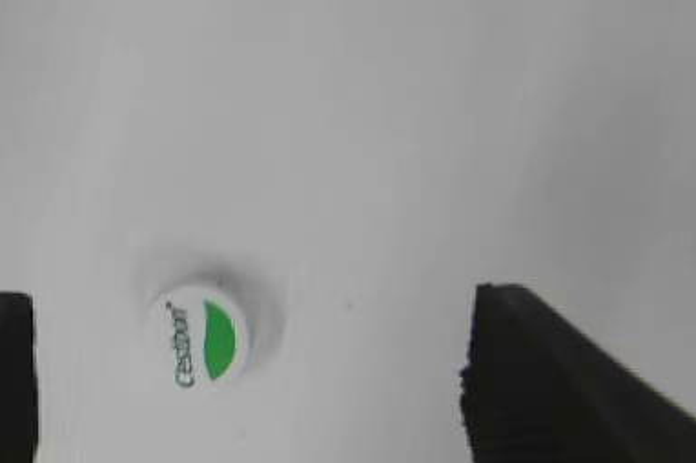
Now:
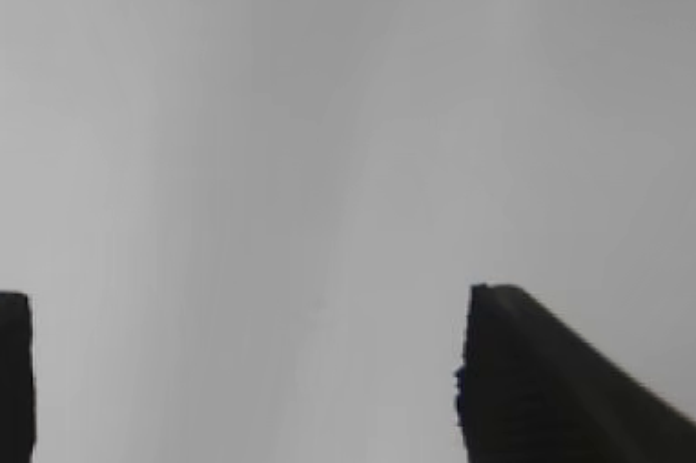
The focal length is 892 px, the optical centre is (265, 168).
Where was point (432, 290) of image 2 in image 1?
out of view
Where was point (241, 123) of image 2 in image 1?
out of view
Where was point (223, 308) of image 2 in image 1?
out of view
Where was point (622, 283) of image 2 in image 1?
out of view
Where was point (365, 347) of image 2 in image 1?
out of view
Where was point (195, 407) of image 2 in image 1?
out of view
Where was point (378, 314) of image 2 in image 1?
out of view
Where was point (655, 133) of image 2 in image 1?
out of view
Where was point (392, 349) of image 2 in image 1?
out of view
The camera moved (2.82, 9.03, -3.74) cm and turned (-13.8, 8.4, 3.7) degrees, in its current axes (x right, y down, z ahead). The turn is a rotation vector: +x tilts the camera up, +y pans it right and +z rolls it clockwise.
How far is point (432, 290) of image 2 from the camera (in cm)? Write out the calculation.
Match in image 1: out of view, so can't triangulate
Depth ~ 34.2 cm
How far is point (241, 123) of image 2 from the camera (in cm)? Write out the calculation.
Match in image 1: out of view, so can't triangulate
Depth ~ 31.7 cm
